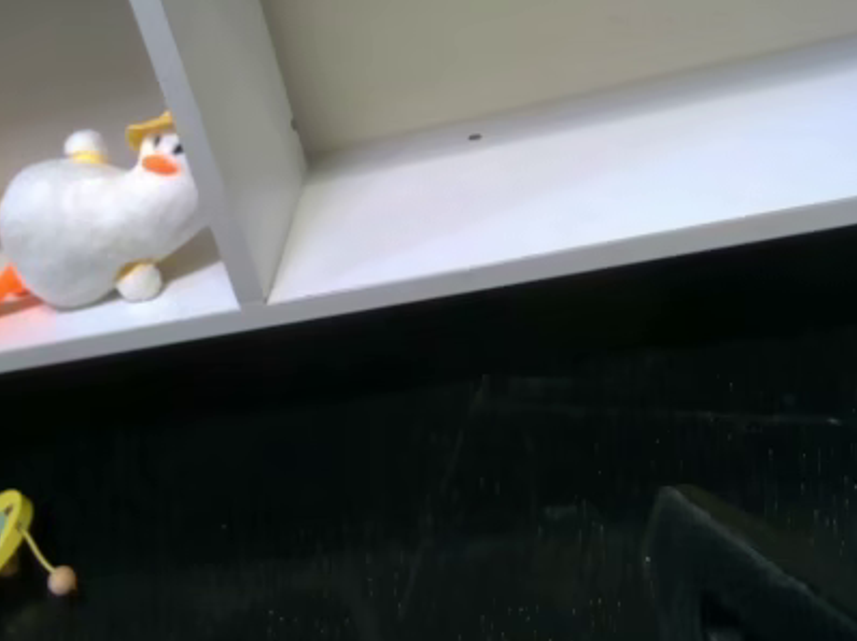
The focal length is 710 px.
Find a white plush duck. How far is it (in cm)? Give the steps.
Pixel: (95, 220)
Edges: (44, 161), (76, 306)
Size in the image = sqrt((76 - 44)**2 + (306 - 161)**2) = 148 px
Physical size ~ 7.5 cm
Distance from the camera = focal length * physical size / size in the image = 710 * 7.5 / 148 = 36.0 cm
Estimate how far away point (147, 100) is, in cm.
44.8
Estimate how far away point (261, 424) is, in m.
0.39
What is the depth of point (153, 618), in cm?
29.7
